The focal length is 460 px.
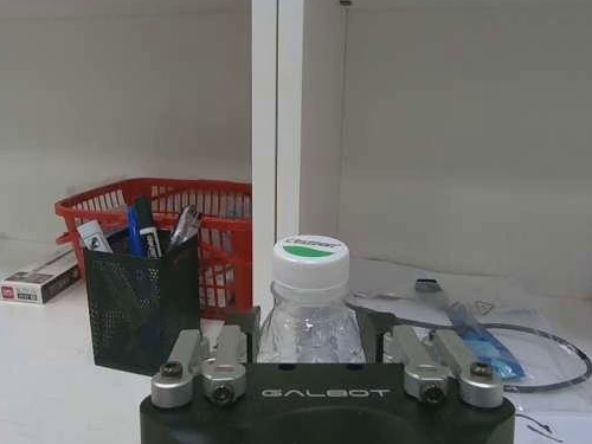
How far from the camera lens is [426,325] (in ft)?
1.32

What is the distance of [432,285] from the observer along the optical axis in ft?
1.63

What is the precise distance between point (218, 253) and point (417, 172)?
0.875ft

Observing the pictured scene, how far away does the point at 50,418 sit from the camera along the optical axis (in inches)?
13.44

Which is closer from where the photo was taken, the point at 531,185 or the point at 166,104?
the point at 531,185

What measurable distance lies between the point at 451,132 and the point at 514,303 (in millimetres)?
203

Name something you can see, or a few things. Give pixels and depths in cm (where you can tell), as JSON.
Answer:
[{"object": "black mesh cup", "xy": [140, 290]}, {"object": "jar", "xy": [310, 295], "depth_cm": 18.4}]

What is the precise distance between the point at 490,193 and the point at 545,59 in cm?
15.5

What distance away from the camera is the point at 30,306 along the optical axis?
514mm

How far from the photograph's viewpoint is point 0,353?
16.59 inches

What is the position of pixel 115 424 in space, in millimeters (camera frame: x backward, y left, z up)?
(-337, 133, -149)

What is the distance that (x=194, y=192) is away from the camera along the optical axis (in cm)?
62.5

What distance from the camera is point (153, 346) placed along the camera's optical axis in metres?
0.39

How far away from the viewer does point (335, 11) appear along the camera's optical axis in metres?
0.45

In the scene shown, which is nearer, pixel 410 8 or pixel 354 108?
pixel 410 8

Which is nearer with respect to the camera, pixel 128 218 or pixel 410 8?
pixel 128 218

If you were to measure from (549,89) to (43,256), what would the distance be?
2.259 ft

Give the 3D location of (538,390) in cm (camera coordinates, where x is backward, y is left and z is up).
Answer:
(-36.4, -18.9, -13.1)
